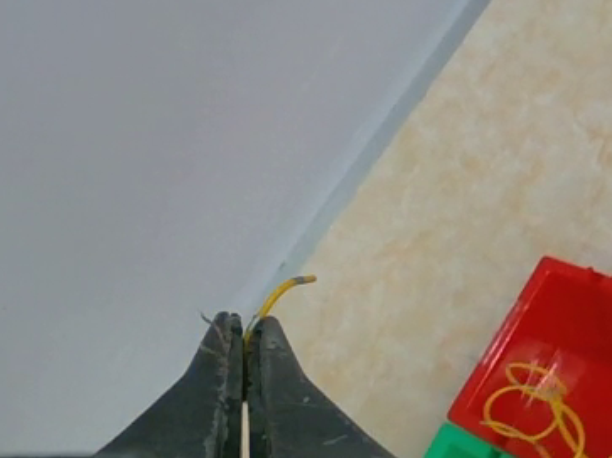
What depth does the camera see point (386, 421) at, in millimeters? 531 mm
Which is further off, point (456, 292) or point (481, 26)? point (481, 26)
Where along the depth axis is point (309, 157), counting from the camera, in millimeters? 649 mm
Please determine how far apart point (545, 4) and point (386, 421) are. Measure in millimeters. 403 mm
